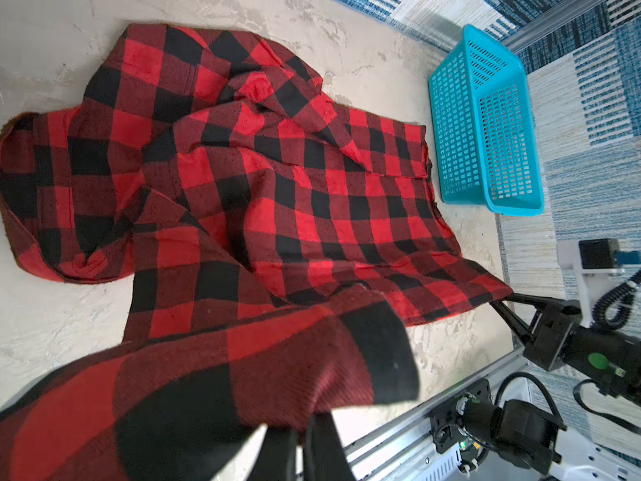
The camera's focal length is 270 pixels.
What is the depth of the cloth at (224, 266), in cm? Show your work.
True size ≈ 55.6 cm
Endpoints: (11, 247), (509, 293)
Size in pixels = √((509 - 11)² + (293 - 247)²) = 500 px
Depth = focal length × true size / size in pixels = 270 × 55.6 / 500 = 30.0 cm
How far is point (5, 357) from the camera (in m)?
0.238
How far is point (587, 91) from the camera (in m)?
0.588
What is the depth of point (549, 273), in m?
0.657
